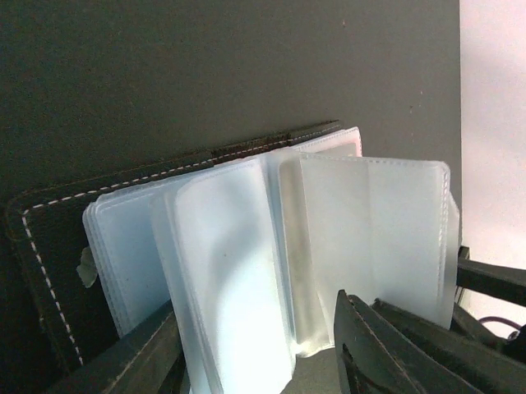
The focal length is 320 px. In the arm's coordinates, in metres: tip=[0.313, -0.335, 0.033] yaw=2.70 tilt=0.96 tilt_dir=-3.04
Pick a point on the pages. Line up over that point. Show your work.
Pages: pixel (237, 247)
Where the gripper would land: (234, 301)
Offset right in the image ≈ 0.002 m
Offset up in the image ≈ 0.017 m
Image right, in the arm's axes = (cos(yaw), sin(yaw)) = (cos(2.70), sin(2.70)) = (-0.904, 0.427)
Image up, in the arm's axes = (-sin(yaw), cos(yaw)) = (-0.427, -0.904)
Move = offset right × image right + offset up × image up = 0.002 × (-0.904, 0.427) + 0.017 × (-0.427, -0.904) = (-0.009, -0.015) m
Target = tip + move = (0.313, -0.335) + (-0.009, -0.015) = (0.304, -0.350) m
Distance to move = √((-0.009)² + (-0.015)²) = 0.017 m
Lined up before the move (within 0.02 m)? 0.017 < 0.02, so yes
